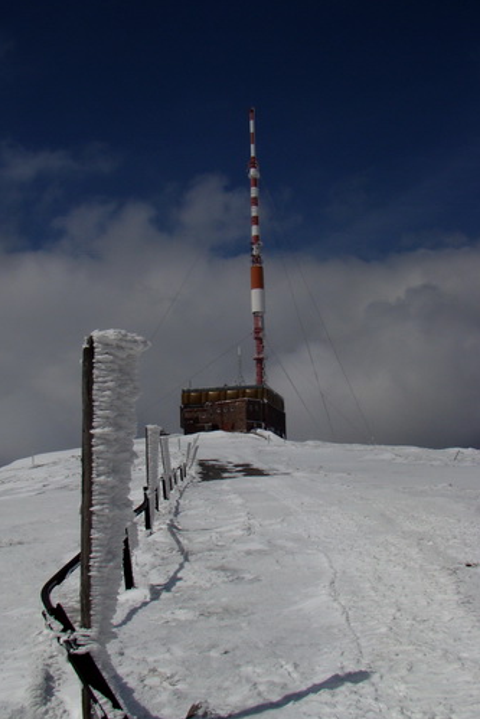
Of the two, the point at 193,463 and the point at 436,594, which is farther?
the point at 193,463

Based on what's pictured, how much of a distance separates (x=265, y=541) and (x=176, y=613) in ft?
10.3

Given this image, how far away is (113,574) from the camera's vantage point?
10.5 feet

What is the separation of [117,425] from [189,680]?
1951 millimetres

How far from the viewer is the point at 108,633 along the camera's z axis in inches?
125

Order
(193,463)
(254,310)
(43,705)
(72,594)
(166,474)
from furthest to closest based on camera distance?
(254,310) → (193,463) → (166,474) → (72,594) → (43,705)

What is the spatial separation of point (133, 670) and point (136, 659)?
19cm

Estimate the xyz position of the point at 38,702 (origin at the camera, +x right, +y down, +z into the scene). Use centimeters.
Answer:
(-126, 215, 370)

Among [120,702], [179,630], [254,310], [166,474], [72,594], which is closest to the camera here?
[120,702]

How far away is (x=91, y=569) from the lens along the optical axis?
3.12m

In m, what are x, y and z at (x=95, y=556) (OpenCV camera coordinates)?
(-0.76, 1.05, 3.13)

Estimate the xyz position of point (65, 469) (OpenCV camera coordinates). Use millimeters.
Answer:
(-6966, 4398, 23627)

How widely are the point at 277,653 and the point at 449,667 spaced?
47.2 inches

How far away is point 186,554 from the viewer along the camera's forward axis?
25.0 feet

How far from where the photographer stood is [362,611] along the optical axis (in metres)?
5.14

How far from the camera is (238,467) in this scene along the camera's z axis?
22.1 metres

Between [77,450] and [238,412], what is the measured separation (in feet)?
77.0

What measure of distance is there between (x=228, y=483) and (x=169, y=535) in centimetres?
780

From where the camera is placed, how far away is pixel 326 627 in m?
4.84

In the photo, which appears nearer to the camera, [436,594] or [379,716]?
[379,716]

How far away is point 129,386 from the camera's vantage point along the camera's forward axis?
133 inches

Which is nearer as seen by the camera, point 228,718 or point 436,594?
point 228,718

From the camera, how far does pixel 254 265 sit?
2172 inches
